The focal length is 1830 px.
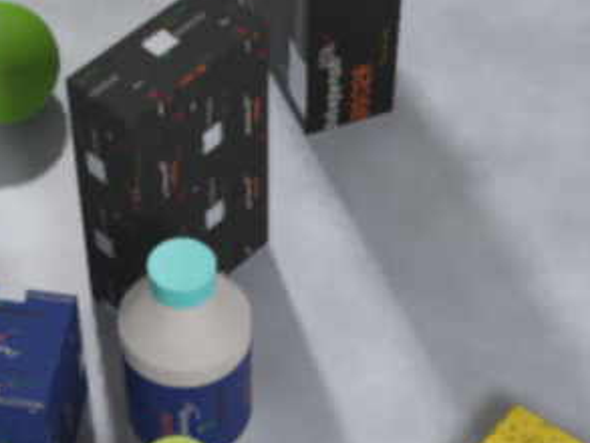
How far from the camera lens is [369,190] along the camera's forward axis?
3.295 feet

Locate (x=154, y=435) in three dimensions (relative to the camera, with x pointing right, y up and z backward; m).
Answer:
(-0.067, -0.102, -0.864)

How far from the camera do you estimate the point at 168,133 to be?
0.841 meters

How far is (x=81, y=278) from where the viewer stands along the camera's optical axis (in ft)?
3.154

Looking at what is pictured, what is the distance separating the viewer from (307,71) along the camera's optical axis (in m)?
0.990

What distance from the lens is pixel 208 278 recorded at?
80.3 centimetres

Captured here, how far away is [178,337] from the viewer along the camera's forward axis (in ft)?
2.668

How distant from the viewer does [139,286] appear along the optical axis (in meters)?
0.831

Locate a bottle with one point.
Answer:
(188, 353)

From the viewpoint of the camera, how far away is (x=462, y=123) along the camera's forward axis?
103.8 centimetres
